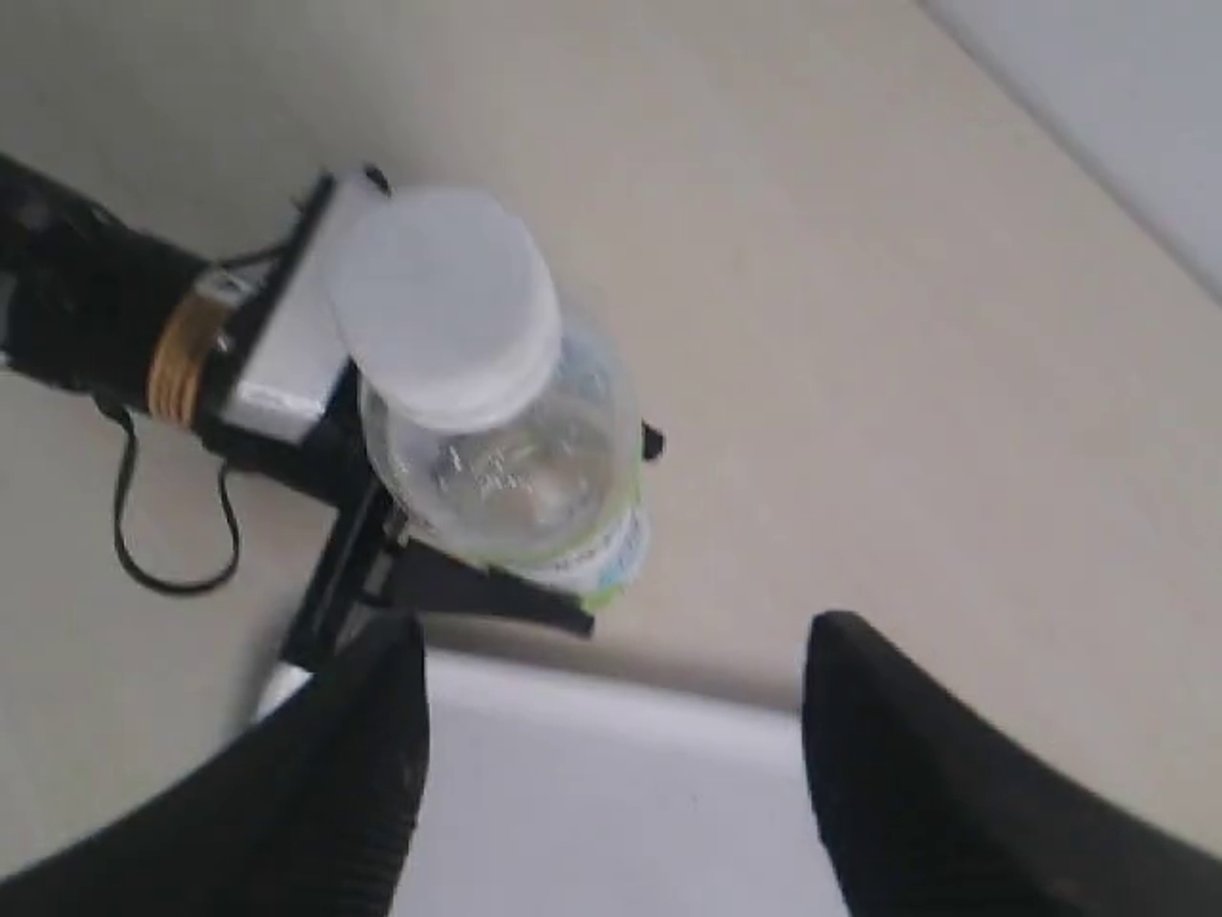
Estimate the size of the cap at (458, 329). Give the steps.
Actual span ≈ 4.4 cm
Edges: (392, 197), (504, 421)
Apparent span = √((504 − 392)² + (421 − 197)²) = 250 px
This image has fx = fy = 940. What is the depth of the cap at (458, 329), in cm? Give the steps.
Distance from the camera = focal length × actual span ÷ apparent span = 940 × 4.4 ÷ 250 = 16.5 cm
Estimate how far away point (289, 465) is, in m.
0.280
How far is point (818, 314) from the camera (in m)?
0.415
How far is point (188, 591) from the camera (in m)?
0.386
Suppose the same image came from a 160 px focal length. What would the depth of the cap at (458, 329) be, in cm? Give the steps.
Distance from the camera = focal length × actual span ÷ apparent span = 160 × 4.4 ÷ 250 = 2.8 cm
